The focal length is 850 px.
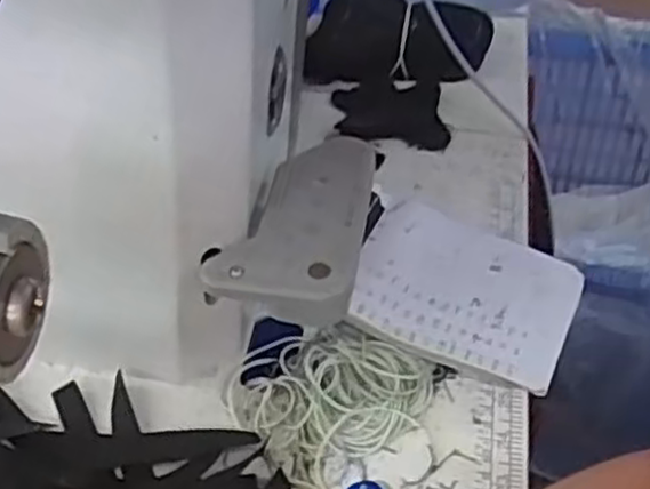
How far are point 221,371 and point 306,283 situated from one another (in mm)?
103

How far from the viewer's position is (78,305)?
1.384 feet

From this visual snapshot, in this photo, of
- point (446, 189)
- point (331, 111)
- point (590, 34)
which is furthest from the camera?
point (590, 34)

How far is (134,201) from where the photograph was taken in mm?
374

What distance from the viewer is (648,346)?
0.73m

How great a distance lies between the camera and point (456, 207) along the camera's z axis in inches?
21.45

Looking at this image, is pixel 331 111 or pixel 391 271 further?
pixel 331 111

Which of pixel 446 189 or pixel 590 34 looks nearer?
pixel 446 189

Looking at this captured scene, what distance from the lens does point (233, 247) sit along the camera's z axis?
15.83 inches

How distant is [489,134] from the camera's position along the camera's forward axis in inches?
23.47

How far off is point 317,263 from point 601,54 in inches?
27.50

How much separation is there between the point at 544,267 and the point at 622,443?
1.122ft

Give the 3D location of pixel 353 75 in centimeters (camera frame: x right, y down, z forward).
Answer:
(2.1, -12.7, 65.4)

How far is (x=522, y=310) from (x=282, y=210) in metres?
0.16

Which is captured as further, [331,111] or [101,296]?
[331,111]

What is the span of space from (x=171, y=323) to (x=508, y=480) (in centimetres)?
18.5

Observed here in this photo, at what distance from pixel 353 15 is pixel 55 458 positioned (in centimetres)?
41.5

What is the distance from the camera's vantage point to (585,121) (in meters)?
1.04

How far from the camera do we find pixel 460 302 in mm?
485

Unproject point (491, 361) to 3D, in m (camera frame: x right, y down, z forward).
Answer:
(0.090, 0.064, 0.458)

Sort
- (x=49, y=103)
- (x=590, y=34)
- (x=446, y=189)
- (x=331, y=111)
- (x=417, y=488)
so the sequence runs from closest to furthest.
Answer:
1. (x=49, y=103)
2. (x=417, y=488)
3. (x=446, y=189)
4. (x=331, y=111)
5. (x=590, y=34)

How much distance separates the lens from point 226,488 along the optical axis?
396 mm

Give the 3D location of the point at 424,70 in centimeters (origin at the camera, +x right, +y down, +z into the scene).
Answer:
(7.4, -13.0, 64.9)
